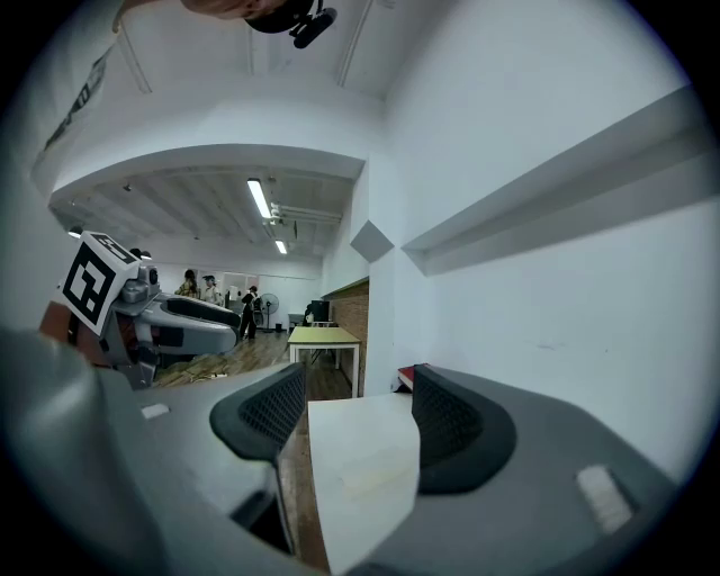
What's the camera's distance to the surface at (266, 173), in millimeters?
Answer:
about 2169 millimeters
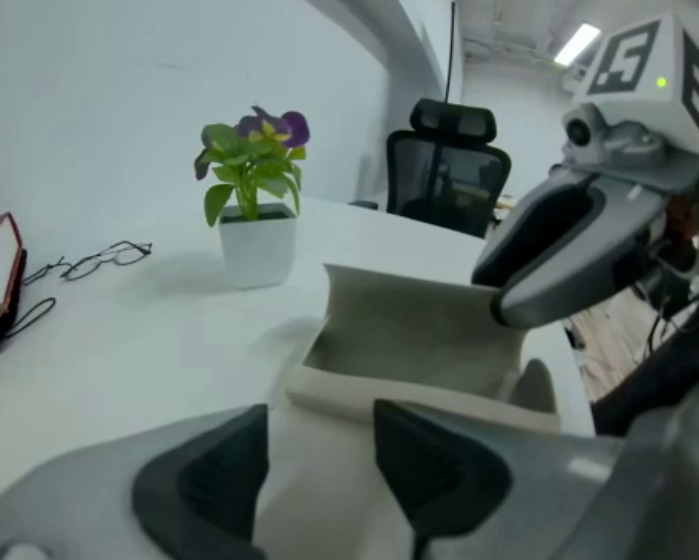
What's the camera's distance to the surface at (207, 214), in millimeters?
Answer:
about 155 millimeters
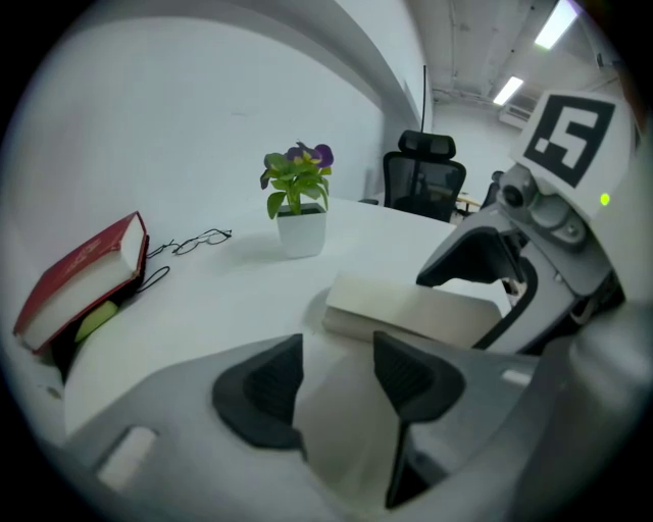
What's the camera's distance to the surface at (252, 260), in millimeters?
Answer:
about 224 millimeters
